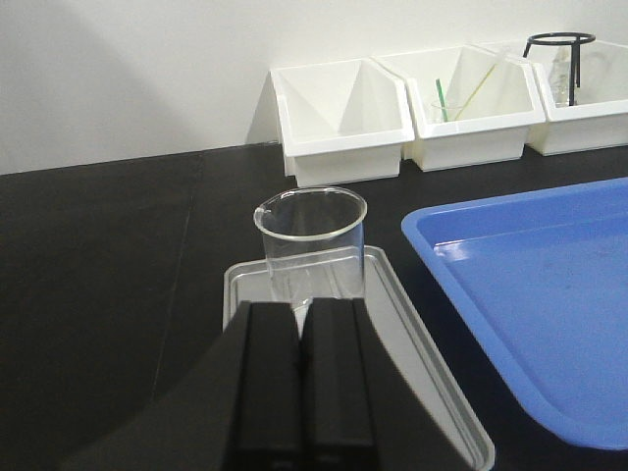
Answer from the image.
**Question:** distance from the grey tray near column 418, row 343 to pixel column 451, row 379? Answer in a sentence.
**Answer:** The distance of the grey tray near column 418, row 343 from pixel column 451, row 379 is about 4.1 centimeters.

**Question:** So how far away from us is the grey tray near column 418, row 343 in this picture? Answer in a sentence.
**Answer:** In camera coordinates, the grey tray near column 418, row 343 has a depth of 34.3 centimeters.

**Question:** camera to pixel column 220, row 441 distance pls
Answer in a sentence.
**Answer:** From the lens, pixel column 220, row 441 is about 6.6 centimeters away.

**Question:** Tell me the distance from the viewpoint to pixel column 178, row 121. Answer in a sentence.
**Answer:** The camera sees pixel column 178, row 121 at a depth of 76.2 centimeters.

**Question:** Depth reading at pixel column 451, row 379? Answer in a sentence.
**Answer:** The camera sees pixel column 451, row 379 at a depth of 30.5 centimeters.

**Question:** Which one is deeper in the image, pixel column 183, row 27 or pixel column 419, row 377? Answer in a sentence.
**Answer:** Given pixel column 419, row 377 and pixel column 183, row 27, the farther one from the lens is pixel column 183, row 27.

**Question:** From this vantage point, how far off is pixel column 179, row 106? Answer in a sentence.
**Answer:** By my estimate, pixel column 179, row 106 is 75.2 centimeters from the camera.

